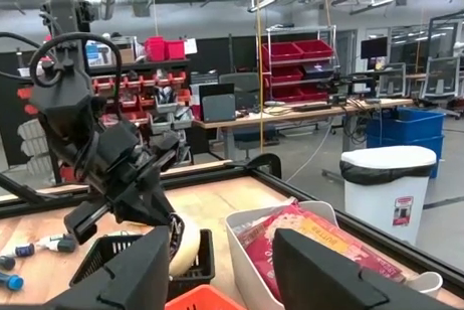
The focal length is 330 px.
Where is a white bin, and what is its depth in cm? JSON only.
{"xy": [384, 171], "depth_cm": 155.1}
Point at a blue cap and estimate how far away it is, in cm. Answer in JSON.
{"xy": [16, 282], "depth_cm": 41.7}
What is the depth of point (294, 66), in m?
4.72
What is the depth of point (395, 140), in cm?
270.7
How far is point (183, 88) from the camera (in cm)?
227.5
